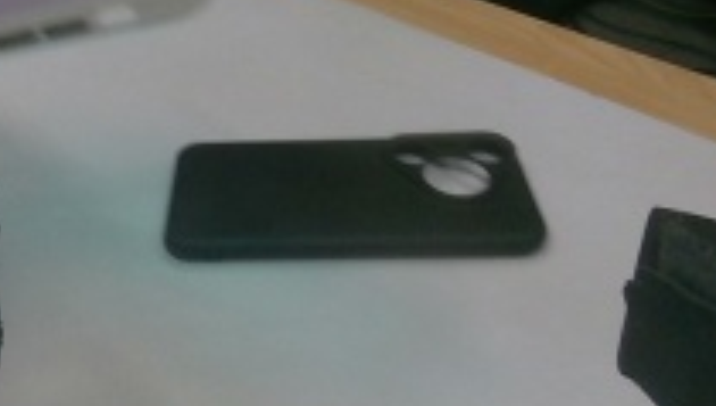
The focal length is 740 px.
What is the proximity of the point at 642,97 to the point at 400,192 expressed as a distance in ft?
0.663

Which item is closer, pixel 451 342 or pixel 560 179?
pixel 451 342

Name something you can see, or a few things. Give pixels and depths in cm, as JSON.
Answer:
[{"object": "black phone case", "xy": [356, 196], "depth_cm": 33.7}]

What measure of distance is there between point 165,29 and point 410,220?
0.801 feet

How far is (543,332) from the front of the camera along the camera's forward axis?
0.972ft

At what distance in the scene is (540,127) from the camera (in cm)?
40.2

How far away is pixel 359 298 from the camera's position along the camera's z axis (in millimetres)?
303

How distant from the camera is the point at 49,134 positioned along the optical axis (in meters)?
0.380

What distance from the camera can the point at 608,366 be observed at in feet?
0.936

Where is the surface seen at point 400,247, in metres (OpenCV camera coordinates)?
(0.016, 0.019, 0.318)

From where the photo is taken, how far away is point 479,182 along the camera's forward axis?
0.351 meters

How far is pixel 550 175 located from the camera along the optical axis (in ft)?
1.216

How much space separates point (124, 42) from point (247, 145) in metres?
0.154

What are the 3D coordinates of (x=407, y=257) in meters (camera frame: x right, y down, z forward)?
(0.019, 0.023, 0.322)

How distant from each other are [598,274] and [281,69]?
0.702 feet

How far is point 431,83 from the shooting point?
0.433 meters

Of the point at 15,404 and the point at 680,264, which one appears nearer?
the point at 680,264

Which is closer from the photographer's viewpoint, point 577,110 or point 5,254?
point 5,254
